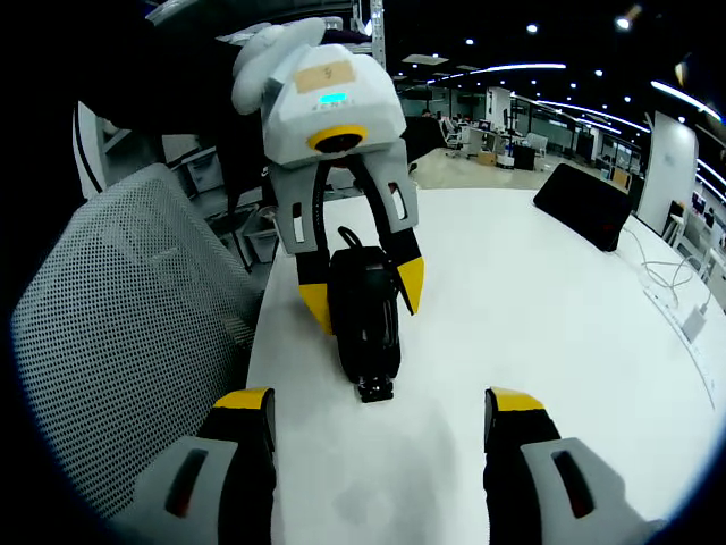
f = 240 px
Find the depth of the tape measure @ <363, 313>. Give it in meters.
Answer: 0.154
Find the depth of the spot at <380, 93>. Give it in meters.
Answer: 0.081
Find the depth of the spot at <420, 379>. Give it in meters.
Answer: 0.178
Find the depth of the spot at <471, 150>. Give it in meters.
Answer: 3.611
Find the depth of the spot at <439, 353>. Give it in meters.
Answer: 0.196
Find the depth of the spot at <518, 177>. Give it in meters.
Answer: 2.926
